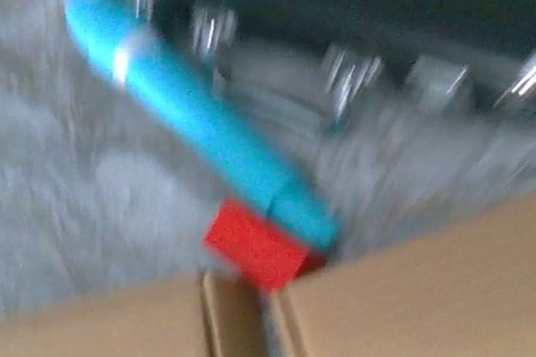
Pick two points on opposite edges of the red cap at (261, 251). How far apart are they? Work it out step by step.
True size ≈ 3.3 cm
Edge pixels: (245, 278), (277, 227)
Apparent size = sqrt((277 - 245)^2 + (278 - 227)^2) = 60 px
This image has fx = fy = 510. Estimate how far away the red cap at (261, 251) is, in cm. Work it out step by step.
Distance from the camera = focal length * true size / apparent size = 510 * 3.3 / 60 = 28.1 cm
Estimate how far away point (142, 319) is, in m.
0.257
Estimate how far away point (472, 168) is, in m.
0.267
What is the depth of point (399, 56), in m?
0.231
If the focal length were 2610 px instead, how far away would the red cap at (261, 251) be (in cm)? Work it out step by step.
Distance from the camera = focal length * true size / apparent size = 2610 * 3.3 / 60 = 143.6 cm
